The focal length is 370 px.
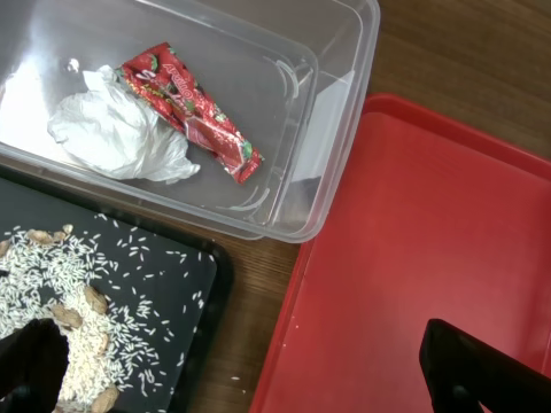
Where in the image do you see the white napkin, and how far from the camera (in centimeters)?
(118, 138), 26.9 centimeters

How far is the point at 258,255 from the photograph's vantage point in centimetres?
33.5

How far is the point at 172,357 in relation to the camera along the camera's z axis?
307 millimetres

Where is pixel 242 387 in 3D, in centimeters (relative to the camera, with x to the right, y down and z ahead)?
(-2.9, 15.8, 32.2)

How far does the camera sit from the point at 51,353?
84 mm

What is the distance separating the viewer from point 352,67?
268 millimetres

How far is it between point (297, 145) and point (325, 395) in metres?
0.227

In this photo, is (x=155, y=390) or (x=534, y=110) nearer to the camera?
(x=155, y=390)

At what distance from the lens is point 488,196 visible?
0.396m

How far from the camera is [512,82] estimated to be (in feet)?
1.370

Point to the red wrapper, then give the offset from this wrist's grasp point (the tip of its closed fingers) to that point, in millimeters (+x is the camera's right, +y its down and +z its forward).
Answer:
[192,109], offset (-62, -117, 218)

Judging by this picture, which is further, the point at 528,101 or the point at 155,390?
the point at 528,101

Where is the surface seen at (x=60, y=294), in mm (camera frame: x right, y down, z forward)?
(-175, 72, 288)

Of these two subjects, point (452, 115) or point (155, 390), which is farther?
point (452, 115)

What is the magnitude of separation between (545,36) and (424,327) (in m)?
0.347

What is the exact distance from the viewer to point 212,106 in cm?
31.9

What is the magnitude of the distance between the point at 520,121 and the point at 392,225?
0.190 meters

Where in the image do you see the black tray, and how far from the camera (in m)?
(164, 275), 0.310 m

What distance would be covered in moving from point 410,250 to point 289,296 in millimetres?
129

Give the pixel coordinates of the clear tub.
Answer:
(335, 69)

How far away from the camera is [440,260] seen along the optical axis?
377mm
